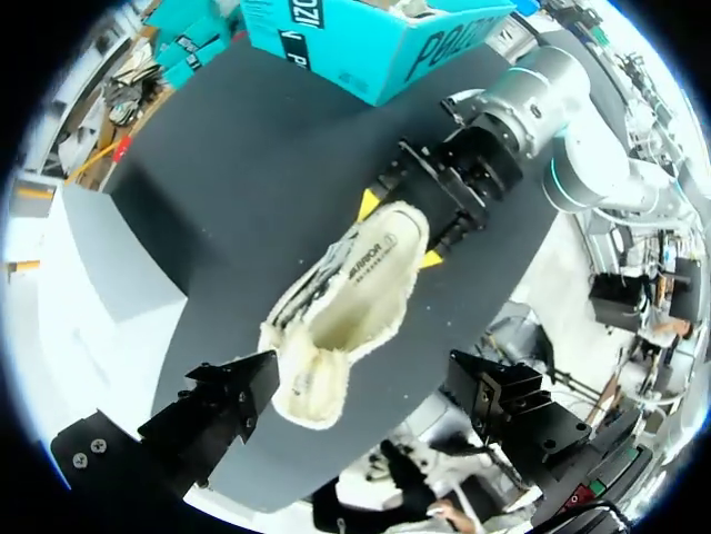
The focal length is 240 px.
Question: So how far away from us is pixel 388,80 in this picture in millimeters?
Answer: 205

Question: What's the depth to pixel 319,248 in millimeters?
Answer: 272

Question: What is the true 3D distance from pixel 538,168 to pixel 248,273 in millimeters?
Answer: 517

Question: how far away is pixel 539,270 from the camera in this shot
Answer in millimeters.
Answer: 1210

Question: Checking: how far is pixel 248,273 from my camera right now in millimeters?
Answer: 261

Question: How far from the camera would you say pixel 190,119 is in millimeters?
Answer: 222

